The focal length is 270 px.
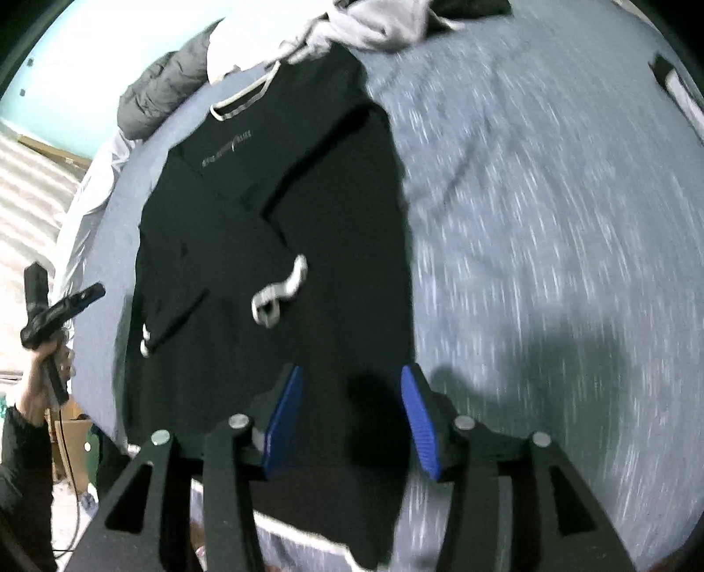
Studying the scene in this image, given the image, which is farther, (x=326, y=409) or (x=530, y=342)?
(x=326, y=409)

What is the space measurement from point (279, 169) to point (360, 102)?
10.5 centimetres

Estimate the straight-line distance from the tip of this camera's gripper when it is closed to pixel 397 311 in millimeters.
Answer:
55

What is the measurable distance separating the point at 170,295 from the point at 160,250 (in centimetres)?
9.9

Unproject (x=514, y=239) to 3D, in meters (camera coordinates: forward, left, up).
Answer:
(0.146, -0.104, 0.039)

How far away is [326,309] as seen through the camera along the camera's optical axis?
0.614 feet

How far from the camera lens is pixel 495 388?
0.127 m

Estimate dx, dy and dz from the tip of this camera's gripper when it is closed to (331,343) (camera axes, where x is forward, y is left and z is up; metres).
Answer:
(0.049, 0.014, 0.008)

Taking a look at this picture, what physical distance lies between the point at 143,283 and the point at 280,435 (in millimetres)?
405

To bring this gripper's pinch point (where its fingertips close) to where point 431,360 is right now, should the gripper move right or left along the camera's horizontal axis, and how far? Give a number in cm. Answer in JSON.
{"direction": "right", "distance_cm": 4.6}

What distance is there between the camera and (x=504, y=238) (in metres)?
0.149

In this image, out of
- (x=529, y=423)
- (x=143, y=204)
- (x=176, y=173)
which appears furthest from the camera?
(x=143, y=204)

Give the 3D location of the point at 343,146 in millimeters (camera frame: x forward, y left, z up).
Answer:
(223, 6, 145)

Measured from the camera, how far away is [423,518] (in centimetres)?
11.7

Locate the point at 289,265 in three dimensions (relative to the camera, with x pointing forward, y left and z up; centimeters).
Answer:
(20.4, 4.7, 2.8)

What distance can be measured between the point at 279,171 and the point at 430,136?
0.147m

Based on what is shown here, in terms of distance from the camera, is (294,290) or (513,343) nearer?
(513,343)

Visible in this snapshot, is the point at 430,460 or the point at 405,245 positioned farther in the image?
the point at 405,245

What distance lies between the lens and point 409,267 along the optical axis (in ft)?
0.572

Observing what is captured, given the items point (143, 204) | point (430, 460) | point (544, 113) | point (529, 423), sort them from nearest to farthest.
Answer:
point (430, 460)
point (529, 423)
point (544, 113)
point (143, 204)

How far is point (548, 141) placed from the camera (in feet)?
0.473

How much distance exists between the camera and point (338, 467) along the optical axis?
148mm

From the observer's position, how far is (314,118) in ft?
0.767

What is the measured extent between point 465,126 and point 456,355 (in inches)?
7.49

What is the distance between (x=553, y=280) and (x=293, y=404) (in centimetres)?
15.1

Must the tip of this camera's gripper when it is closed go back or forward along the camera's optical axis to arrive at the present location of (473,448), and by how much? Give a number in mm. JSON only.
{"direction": "back", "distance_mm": 66}

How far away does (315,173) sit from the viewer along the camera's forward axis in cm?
23.0
